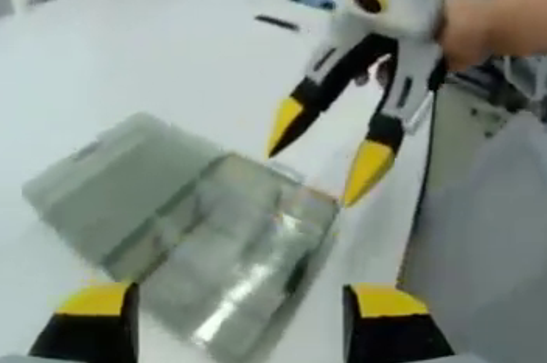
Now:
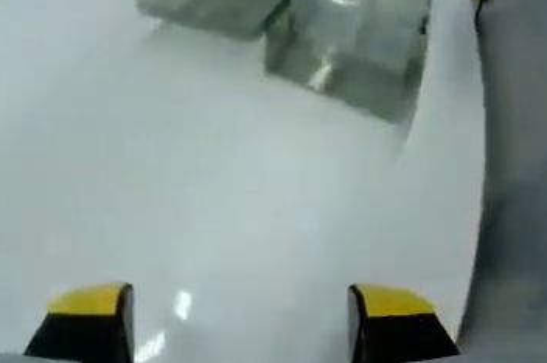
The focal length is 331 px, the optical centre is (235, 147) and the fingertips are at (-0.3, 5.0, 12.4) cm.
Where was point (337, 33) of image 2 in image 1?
[214, 255]
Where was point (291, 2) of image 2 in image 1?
[165, 214]
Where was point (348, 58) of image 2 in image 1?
[214, 287]
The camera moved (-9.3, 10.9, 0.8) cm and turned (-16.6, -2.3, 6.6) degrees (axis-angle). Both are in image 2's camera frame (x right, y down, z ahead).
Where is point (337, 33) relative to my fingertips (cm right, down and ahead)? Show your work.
In image 1: (214, 255)
Lens distortion: too large to triangulate
Estimated depth ~ 25.5 cm
Right of the camera ~ 8.6 cm
Down from the camera ~ -9.5 cm
From the fingertips = (right, down, depth) - fingertips = (8.6, -9.5, 25.5) - (-0.3, 5.0, 12.4) = (8.9, -14.5, 13.1) cm
Between the fingers? no
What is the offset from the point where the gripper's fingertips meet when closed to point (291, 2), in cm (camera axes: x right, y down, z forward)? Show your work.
In image 1: (165, 214)
Lens distortion: too large to triangulate
Estimated depth ~ 24.7 cm
Right of the camera ~ 4.5 cm
Down from the camera ~ -11.8 cm
From the fingertips = (right, down, depth) - fingertips = (4.5, -11.8, 24.7) - (-0.3, 5.0, 12.4) = (4.8, -16.8, 12.3) cm
Between the fingers? no
